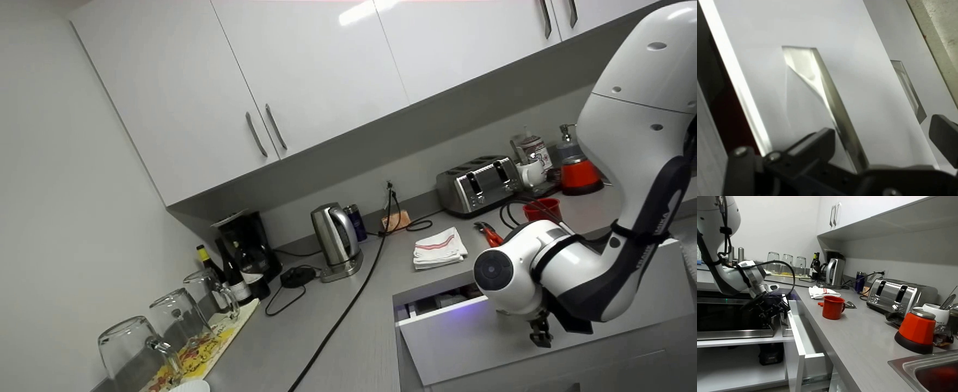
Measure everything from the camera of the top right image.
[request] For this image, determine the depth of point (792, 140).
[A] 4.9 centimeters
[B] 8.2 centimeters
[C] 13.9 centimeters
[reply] [C]
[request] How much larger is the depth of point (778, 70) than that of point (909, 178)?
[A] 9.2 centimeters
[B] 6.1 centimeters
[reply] [B]
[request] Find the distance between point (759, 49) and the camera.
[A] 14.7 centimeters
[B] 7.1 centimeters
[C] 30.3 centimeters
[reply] [A]
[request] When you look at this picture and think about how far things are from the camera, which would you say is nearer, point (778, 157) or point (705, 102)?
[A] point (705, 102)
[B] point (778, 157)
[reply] [B]
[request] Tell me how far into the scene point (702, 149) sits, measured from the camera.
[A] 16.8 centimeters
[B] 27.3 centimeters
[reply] [A]
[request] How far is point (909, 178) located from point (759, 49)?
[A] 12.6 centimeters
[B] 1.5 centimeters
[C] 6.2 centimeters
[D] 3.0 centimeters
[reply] [A]
